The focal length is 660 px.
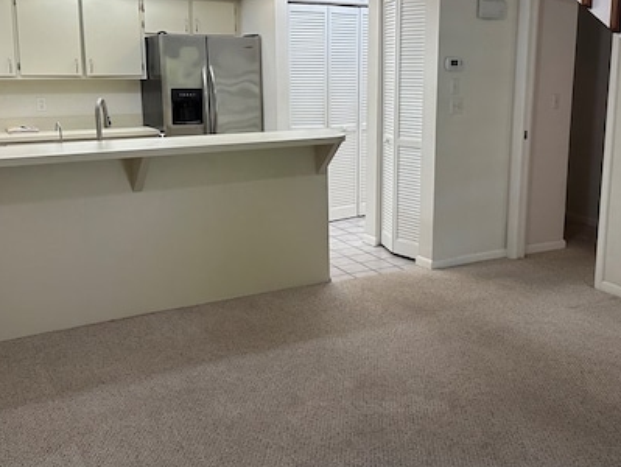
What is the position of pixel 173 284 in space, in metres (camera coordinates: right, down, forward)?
(-0.81, 0.29, 4.01)

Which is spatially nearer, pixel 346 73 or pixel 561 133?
pixel 561 133

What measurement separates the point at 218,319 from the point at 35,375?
3.30ft

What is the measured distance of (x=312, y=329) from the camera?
3.70 m

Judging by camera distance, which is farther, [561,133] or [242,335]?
[561,133]

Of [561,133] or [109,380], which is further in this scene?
[561,133]

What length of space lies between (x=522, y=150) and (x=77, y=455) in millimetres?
3520

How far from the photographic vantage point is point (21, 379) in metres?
3.18

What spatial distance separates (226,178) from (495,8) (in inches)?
86.0

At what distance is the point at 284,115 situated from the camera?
226 inches

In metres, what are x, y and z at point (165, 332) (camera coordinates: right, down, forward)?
(-0.78, 0.53, 3.69)

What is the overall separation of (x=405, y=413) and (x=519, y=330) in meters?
1.13

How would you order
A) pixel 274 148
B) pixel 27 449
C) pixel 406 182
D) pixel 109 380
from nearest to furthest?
1. pixel 27 449
2. pixel 109 380
3. pixel 274 148
4. pixel 406 182

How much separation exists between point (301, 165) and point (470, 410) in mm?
1989

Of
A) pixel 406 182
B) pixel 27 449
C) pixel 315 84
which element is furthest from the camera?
pixel 315 84

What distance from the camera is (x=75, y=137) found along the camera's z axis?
219 inches

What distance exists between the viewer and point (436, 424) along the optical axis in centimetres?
272

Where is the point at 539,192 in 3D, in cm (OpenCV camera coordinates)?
(175, -32, 499)

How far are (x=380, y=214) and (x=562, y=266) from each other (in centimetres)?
143

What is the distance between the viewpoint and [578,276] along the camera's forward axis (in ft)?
14.9

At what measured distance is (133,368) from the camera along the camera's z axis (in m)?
3.27

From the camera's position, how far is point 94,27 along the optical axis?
18.5ft

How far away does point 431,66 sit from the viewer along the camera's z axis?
4.39 meters
